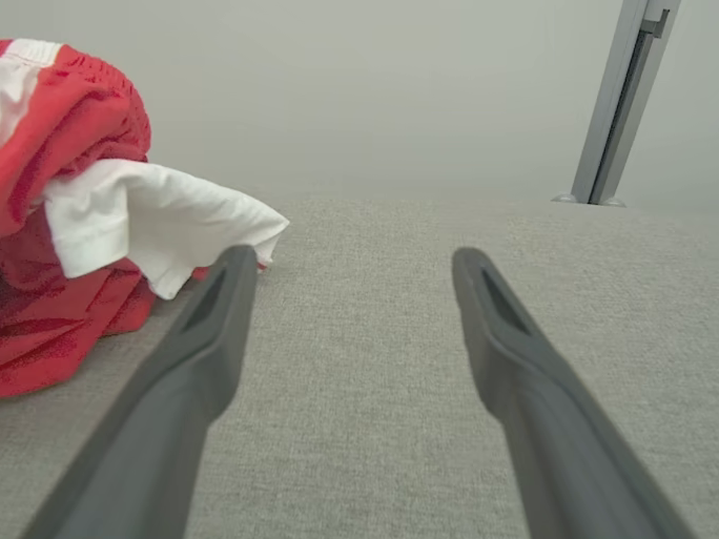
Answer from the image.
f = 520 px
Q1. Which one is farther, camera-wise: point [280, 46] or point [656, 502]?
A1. point [280, 46]

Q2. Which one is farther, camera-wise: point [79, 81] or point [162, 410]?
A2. point [79, 81]

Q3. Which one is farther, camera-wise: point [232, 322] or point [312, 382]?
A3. point [312, 382]

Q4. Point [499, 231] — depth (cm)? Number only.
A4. 39.3

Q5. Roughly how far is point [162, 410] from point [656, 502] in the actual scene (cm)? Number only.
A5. 6.2

